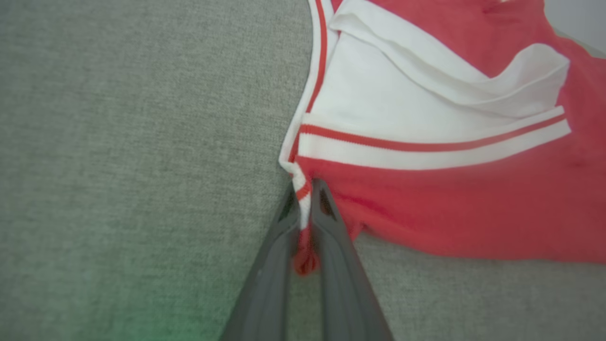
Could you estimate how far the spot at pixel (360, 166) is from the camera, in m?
0.105m
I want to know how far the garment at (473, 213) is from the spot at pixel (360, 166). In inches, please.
2.5in
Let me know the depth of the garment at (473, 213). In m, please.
0.112m
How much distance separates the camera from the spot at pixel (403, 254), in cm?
10.3cm
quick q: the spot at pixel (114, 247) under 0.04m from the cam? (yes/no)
no
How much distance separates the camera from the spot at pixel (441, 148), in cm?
11.9cm
